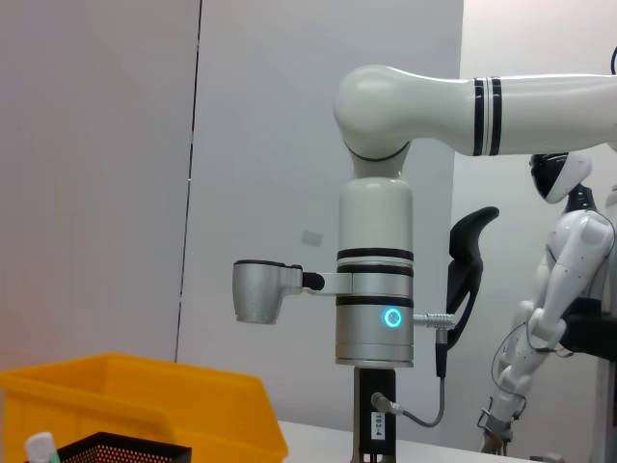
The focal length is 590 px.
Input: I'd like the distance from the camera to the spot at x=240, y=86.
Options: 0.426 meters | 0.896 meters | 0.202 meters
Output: 0.896 meters
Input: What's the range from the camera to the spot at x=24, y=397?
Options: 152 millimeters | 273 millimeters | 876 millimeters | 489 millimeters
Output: 489 millimeters
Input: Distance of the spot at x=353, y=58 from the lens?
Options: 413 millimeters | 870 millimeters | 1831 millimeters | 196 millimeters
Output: 870 millimeters
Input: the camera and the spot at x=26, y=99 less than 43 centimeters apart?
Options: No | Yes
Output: No
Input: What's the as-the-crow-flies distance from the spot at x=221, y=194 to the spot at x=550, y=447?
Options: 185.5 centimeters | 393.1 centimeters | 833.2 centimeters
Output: 185.5 centimeters
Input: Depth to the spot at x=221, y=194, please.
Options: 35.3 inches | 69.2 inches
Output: 35.3 inches
